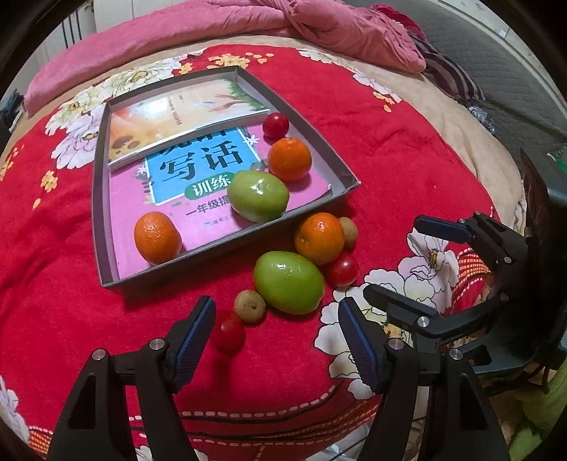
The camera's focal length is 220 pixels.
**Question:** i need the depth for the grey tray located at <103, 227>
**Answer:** About 141 millimeters.

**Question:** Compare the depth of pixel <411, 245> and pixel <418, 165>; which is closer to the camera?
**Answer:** Pixel <411, 245>.

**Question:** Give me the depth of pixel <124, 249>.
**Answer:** About 152 millimeters.

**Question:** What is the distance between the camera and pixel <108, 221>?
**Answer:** About 156 millimeters.

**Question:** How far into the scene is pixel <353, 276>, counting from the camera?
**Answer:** About 172 millimeters.

